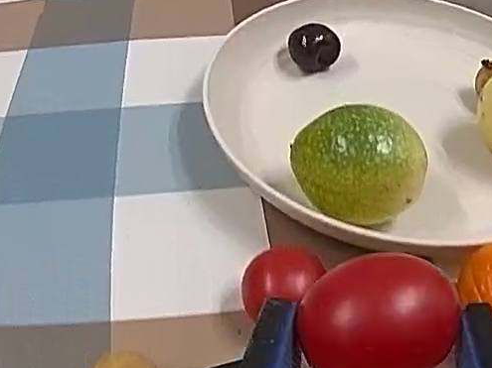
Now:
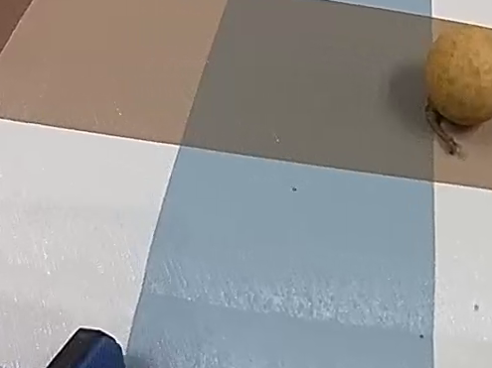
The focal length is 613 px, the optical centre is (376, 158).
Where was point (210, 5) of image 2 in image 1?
out of view
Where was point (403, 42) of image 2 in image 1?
[86, 355]
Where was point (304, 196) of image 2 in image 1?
out of view
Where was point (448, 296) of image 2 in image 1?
out of view
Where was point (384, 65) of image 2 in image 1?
out of view
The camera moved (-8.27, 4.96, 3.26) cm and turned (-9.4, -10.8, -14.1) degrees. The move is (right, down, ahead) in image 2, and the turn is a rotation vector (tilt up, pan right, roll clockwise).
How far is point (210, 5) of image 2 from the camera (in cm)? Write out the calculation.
In image 1: out of view, so can't triangulate
Depth ≈ 18.0 cm
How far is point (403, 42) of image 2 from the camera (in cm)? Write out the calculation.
In image 1: (86, 355)
Lens distortion: too large to triangulate
Depth ≈ 18.4 cm
